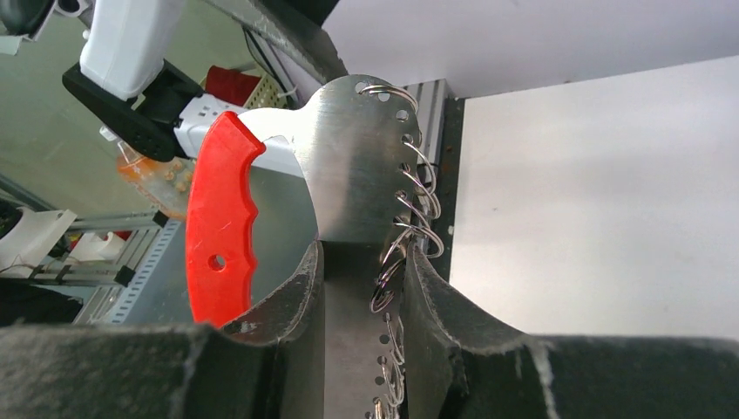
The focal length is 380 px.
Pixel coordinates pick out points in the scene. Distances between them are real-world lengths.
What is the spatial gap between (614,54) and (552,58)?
0.089m

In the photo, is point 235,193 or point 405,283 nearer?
point 405,283

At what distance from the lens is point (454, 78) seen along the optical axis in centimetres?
66.9

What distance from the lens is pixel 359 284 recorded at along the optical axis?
0.145m

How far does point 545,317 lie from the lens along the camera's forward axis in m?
0.374

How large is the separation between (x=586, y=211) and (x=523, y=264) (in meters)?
0.098

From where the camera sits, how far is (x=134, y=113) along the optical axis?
0.395 meters

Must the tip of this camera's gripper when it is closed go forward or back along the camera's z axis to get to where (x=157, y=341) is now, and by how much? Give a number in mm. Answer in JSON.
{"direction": "back", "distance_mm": 117}

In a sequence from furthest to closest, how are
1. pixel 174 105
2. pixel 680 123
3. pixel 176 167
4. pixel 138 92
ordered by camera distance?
pixel 176 167 → pixel 680 123 → pixel 174 105 → pixel 138 92

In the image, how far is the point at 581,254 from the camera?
0.400m

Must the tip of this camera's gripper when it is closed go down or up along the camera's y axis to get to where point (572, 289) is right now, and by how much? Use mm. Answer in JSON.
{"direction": "down", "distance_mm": 64}

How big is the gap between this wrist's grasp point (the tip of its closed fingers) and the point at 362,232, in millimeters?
12

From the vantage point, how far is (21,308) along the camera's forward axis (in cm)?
67.7

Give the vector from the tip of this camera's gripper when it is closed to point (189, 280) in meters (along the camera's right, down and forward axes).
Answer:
(-0.074, 0.012, 0.005)

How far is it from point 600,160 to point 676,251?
14.2 centimetres

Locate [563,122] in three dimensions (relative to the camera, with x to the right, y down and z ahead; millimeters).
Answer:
(267, -122, 523)

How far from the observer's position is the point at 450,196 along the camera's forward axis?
0.512 m

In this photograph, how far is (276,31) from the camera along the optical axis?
0.484 ft

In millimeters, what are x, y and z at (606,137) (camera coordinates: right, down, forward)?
(303, -93, 482)

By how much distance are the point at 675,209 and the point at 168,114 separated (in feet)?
1.824

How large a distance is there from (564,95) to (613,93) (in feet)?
0.204

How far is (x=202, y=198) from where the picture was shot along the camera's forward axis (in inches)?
5.72

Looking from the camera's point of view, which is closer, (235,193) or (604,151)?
(235,193)

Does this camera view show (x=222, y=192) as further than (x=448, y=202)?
No

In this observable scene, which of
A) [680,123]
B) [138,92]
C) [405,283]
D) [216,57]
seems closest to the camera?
[405,283]

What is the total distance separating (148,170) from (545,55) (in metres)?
0.645

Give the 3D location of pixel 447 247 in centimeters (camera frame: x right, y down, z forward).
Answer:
(9.2, 4.7, 46.5)
